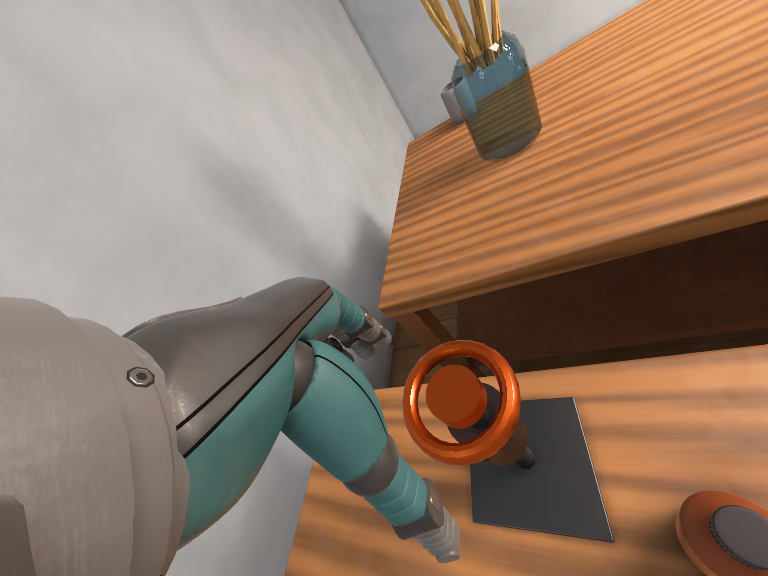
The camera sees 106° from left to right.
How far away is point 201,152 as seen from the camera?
988 mm

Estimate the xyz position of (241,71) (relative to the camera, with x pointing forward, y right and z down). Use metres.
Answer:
(1.255, -0.622, -0.945)

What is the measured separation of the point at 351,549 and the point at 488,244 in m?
0.659

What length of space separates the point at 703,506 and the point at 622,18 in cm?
145.7

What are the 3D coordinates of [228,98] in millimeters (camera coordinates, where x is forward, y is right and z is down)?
(1153, -623, -759)

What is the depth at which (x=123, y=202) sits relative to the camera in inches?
29.90

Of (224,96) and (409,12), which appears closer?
(224,96)

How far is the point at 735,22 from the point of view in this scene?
2.249 feet

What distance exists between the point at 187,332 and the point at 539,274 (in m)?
0.676

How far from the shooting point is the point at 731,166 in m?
0.491

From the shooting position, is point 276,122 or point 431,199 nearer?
point 431,199

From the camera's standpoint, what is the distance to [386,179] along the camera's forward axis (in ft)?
7.406

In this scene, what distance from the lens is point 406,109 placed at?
3028 mm

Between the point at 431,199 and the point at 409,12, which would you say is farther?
the point at 409,12

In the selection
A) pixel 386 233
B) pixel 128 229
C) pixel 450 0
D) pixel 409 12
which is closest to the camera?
pixel 450 0

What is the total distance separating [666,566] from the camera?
0.291 meters

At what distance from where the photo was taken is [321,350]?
90mm

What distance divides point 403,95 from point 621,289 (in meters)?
2.877

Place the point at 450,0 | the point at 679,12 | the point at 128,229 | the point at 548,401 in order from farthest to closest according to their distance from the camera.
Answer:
the point at 679,12 > the point at 128,229 > the point at 450,0 > the point at 548,401

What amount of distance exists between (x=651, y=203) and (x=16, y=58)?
4.586ft

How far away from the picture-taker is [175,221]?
0.855 m

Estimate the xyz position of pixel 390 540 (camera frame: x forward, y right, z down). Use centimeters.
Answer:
(44.3, 1.0, 38.9)

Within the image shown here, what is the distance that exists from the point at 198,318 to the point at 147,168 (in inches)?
41.56
